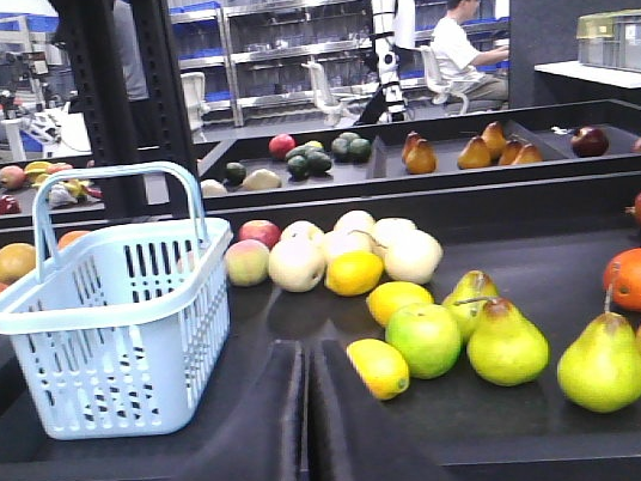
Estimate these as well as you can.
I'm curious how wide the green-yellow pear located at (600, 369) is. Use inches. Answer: 2.9
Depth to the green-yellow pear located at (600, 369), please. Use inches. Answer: 20.8
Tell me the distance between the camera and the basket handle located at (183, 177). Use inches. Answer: 25.3
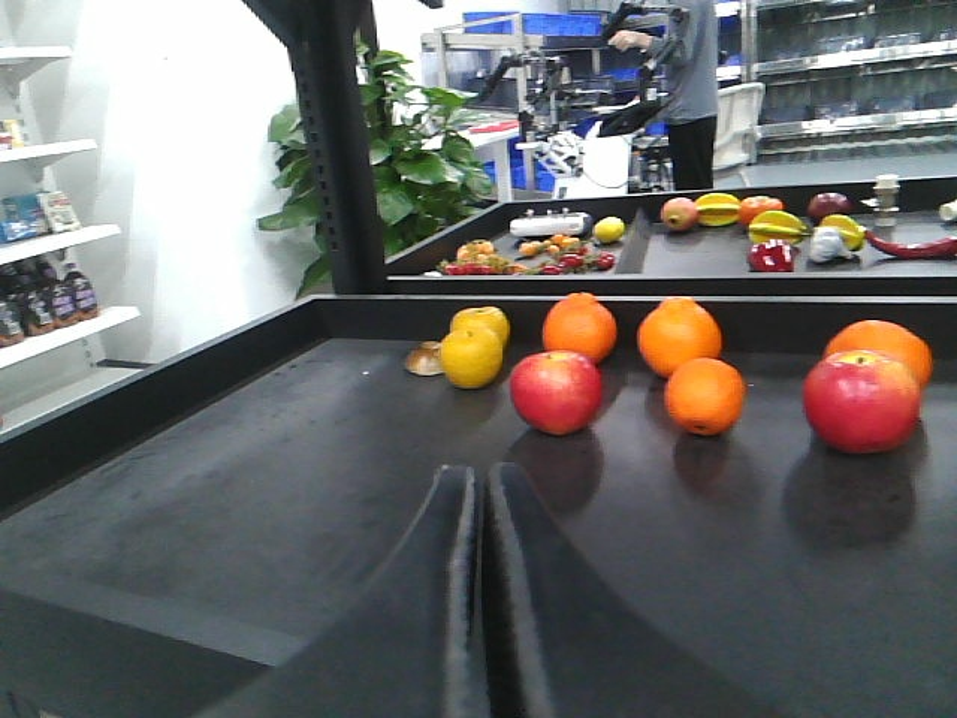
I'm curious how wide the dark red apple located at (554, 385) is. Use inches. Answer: 3.7
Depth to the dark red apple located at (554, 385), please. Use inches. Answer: 29.7
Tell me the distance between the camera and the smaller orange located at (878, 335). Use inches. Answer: 29.3
